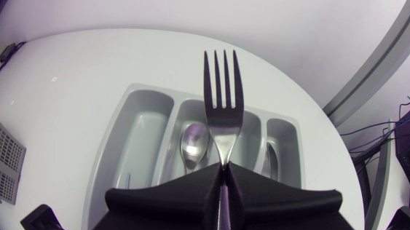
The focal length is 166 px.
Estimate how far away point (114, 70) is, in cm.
30.7
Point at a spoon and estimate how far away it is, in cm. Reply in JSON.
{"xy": [193, 142], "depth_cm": 24.3}
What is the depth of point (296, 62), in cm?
53.5
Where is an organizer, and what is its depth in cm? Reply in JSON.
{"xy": [139, 131], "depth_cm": 24.8}
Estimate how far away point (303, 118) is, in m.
0.360
